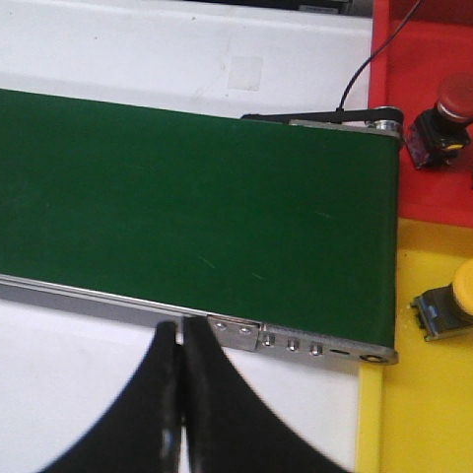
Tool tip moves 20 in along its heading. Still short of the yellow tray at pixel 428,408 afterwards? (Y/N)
N
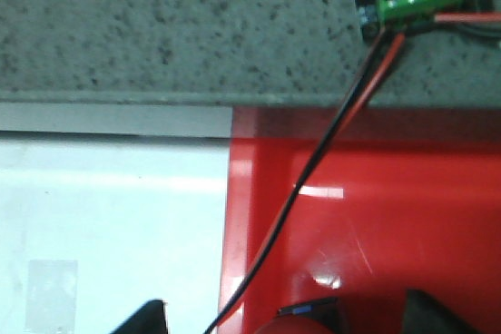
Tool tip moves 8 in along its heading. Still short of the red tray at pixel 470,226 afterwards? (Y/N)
N
